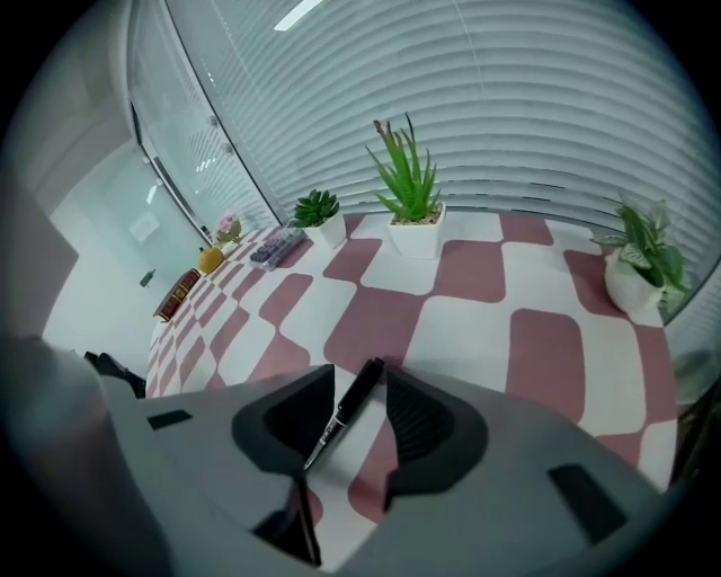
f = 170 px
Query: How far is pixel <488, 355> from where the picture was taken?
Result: 9.5 centimeters.
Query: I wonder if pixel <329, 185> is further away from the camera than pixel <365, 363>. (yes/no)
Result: Yes.
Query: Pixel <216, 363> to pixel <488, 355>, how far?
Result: 29.6 centimeters.
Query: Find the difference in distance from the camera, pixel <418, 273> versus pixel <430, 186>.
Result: 3.0 centimeters.
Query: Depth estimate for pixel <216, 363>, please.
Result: 17.4 centimeters.
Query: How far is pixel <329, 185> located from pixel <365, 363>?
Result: 34.5 centimeters.
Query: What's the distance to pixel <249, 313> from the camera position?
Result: 21.9 centimeters.
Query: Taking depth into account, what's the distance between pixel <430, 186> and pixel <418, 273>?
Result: 8.3 centimeters.
